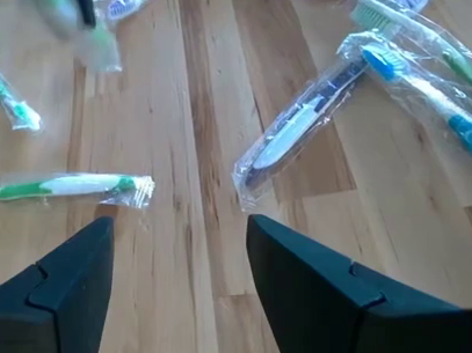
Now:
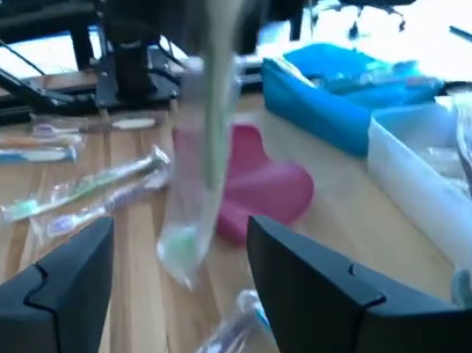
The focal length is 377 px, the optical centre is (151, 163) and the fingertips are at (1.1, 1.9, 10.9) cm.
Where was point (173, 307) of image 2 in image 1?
[260, 69]
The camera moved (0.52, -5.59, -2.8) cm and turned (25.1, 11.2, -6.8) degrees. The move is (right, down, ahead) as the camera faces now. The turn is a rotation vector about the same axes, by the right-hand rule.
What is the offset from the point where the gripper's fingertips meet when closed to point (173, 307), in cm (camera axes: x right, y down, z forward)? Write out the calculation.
Match in image 1: (260, 69)
Lens distortion: small
With the camera's turn undone = (260, 69) rotated by (-25.1, -11.2, 6.8) degrees = (182, 246)
Shift in y = 246 − 307 = -61 px
Pixels from centre = 246 − 163 = 83 px
Depth = (focal length × move down − pixels from centre × move ahead) ÷ shift = (377 × (-5.59) − 83 × (-2.8)) ÷ (-61) = (-2107.43 − (-232.4)) ÷ (-61) = -1875.03 ÷ (-61) = 30.7 cm
Right of the camera = (x − centre x) × depth ÷ focal length = (173 − 151) × 30.7 ÷ 377 = 1.8 cm
Down from the camera = (y − centre y) × depth ÷ focal length = (307 − 163) × 30.7 ÷ 377 = 11.7 cm
From the fingertips = (right, down, depth) − fingertips = (1.8, 11.7, 30.7) − (1.1, 1.9, 10.9) = (0.7, 9.8, 19.8) cm
Is that point where the fingertips would close? no
